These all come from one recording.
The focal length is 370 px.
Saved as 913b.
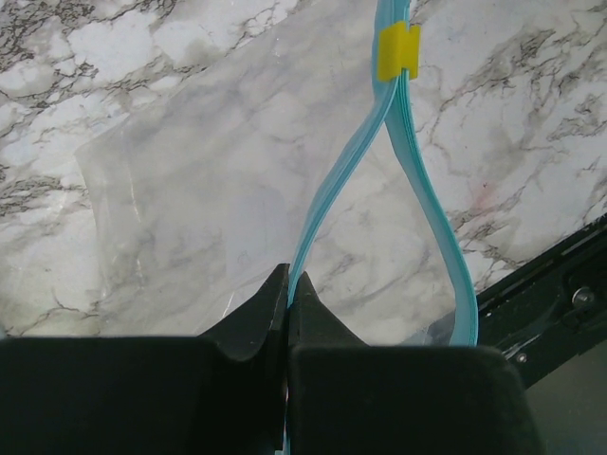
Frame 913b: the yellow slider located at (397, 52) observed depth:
10.5 cm.
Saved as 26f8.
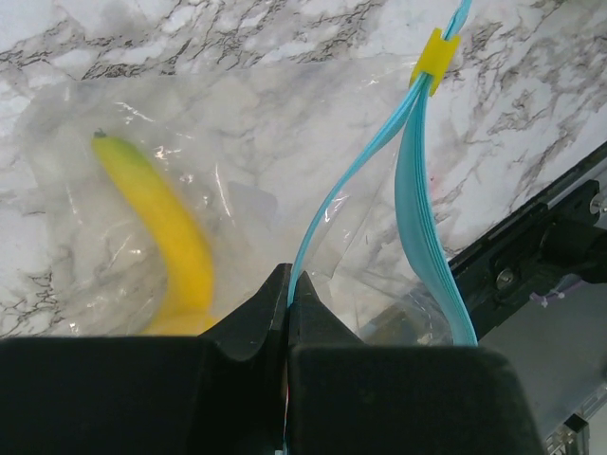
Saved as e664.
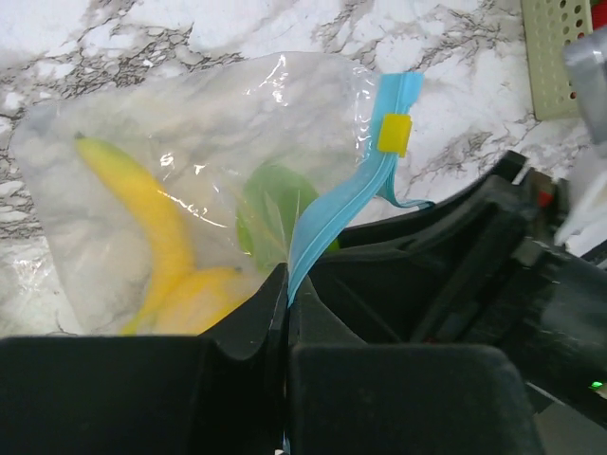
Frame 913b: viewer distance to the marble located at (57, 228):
29.1 cm.
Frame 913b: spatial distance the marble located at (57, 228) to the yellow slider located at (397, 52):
29.4 cm.
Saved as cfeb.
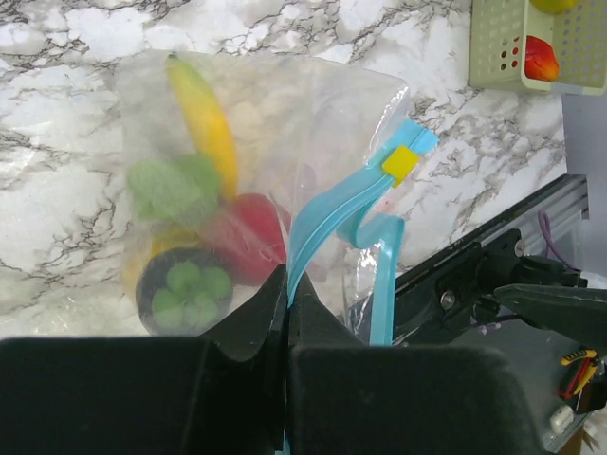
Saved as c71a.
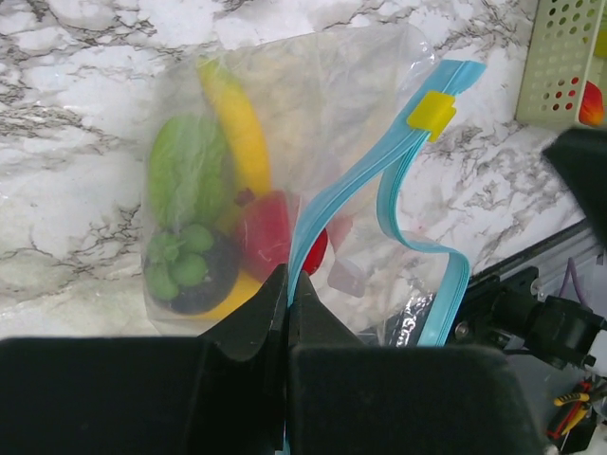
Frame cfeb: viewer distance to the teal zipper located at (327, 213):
14.1 cm.
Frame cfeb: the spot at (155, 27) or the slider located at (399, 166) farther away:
The spot at (155, 27).
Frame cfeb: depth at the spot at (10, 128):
28.8 cm.
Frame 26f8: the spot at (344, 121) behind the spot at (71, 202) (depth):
6.8 cm.
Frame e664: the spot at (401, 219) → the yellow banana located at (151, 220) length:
22.0 cm.
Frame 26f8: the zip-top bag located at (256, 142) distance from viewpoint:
28.1 cm.
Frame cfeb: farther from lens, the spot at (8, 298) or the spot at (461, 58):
The spot at (461, 58).
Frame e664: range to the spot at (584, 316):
13.5 cm.
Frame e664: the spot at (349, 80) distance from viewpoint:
38.8 cm.
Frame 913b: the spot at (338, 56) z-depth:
31.0 cm.
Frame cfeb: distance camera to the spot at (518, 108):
58.2 cm.
